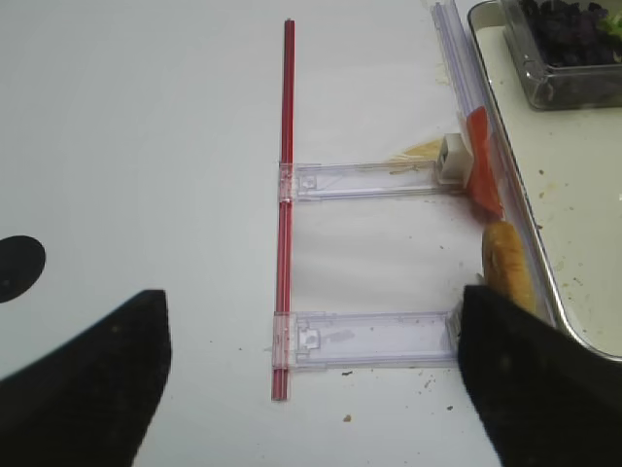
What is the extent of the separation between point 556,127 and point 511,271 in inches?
8.94

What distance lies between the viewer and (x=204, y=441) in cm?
30.1

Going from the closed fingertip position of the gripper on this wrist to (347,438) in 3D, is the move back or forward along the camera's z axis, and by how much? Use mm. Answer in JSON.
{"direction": "forward", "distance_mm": 176}

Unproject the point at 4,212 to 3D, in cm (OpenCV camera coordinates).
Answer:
(-26.3, 0.1, 41.1)

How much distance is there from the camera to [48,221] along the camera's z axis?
40.3cm

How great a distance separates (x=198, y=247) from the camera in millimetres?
378

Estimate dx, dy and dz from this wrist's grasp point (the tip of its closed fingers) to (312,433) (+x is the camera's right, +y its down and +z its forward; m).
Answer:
(-0.001, 0.111, 0.179)

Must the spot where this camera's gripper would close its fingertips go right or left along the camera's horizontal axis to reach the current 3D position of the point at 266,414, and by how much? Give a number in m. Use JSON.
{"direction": "left", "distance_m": 0.030}

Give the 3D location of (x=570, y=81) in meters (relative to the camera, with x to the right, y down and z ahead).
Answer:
(0.218, -0.110, 0.405)

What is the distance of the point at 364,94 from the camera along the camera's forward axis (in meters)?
0.460

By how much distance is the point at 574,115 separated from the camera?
42.6cm

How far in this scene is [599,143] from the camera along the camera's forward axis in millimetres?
407

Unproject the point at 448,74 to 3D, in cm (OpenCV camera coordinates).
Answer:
(13.3, -13.4, 46.8)

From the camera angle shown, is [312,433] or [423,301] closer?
[312,433]

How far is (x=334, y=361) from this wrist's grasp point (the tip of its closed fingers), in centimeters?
21.5

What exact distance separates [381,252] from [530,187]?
0.135 meters

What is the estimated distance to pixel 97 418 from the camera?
3.33 inches

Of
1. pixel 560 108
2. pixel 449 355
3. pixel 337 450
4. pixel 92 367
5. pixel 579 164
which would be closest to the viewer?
pixel 92 367

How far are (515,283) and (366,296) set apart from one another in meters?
0.121

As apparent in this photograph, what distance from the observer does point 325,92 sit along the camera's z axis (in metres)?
0.466

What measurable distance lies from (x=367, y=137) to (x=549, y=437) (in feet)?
1.198

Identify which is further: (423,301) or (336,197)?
(336,197)

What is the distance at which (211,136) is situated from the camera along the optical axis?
44.3cm

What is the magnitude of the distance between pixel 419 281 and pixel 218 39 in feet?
1.136

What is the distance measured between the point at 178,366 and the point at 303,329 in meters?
0.089

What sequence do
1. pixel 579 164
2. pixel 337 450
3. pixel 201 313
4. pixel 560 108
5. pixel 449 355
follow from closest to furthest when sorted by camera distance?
pixel 337 450, pixel 449 355, pixel 201 313, pixel 579 164, pixel 560 108

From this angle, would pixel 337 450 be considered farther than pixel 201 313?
No
